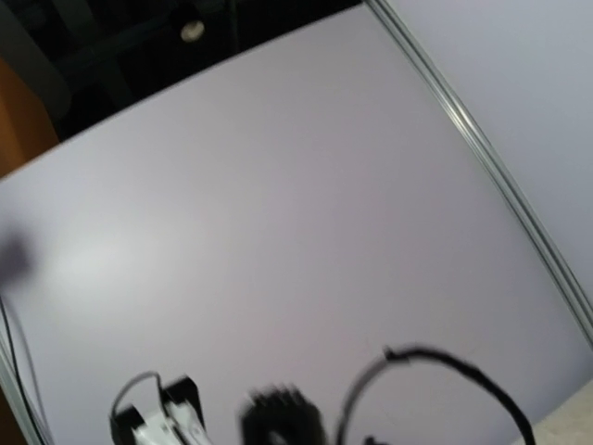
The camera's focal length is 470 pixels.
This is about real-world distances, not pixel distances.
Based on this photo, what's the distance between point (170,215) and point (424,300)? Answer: about 0.501 m
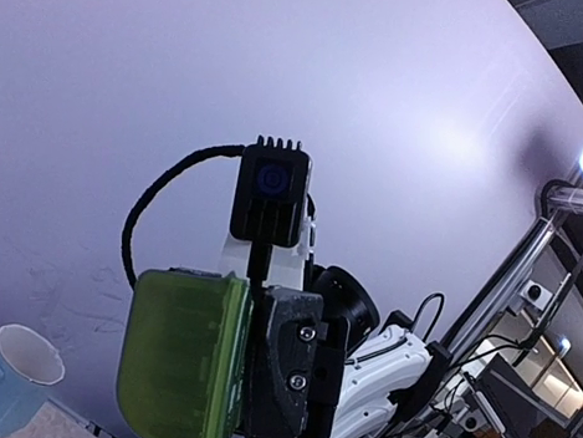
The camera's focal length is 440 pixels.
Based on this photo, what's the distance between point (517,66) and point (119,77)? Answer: about 0.618 m
